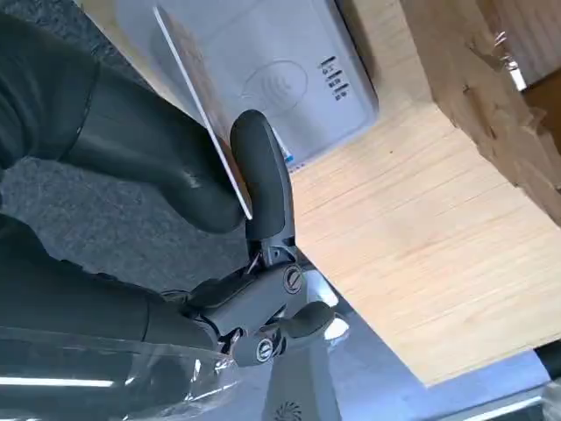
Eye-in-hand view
| the point at (x=426, y=84) observed depth | 231 millimeters |
| the point at (x=506, y=338) camera distance | 472 millimeters |
| foreground pick, the point at (x=528, y=361) vs the point at (x=174, y=95) | the point at (x=174, y=95) |
| sensor-to-point at (x=252, y=392) distance | 2086 millimeters |
| the point at (x=278, y=94) camera range | 189 millimeters |
